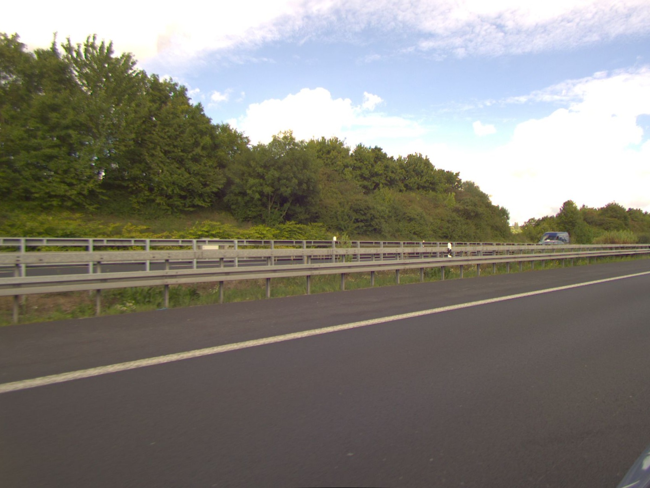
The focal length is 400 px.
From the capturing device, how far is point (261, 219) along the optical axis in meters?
36.2

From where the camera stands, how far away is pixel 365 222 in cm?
4166

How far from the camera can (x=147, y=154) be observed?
29658 mm

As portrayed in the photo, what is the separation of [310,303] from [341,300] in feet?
2.62

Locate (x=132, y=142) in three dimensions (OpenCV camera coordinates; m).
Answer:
(-13.47, -6.83, 28.92)

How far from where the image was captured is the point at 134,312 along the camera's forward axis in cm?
795

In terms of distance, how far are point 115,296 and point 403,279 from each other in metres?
9.31

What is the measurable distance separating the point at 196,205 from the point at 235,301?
2720cm

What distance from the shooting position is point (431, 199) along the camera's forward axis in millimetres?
54000

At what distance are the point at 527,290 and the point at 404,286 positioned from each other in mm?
3529

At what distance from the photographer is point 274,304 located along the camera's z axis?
894 centimetres

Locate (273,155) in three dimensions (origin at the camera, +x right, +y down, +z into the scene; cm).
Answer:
(-414, -694, 3302)

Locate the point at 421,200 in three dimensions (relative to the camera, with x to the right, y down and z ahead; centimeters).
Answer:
(1281, -547, 5255)

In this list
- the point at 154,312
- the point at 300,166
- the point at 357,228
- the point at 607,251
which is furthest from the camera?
the point at 357,228

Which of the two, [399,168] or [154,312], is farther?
[399,168]

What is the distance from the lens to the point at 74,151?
29675 millimetres

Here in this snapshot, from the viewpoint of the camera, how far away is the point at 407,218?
4657cm

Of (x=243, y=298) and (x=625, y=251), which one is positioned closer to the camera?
(x=243, y=298)

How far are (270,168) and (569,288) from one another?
26.0 meters

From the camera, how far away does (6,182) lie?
1032 inches

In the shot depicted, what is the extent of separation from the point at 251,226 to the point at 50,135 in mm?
15233

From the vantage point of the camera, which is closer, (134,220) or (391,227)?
(134,220)

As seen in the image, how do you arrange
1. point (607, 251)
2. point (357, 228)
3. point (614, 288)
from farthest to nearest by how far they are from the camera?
point (357, 228)
point (607, 251)
point (614, 288)
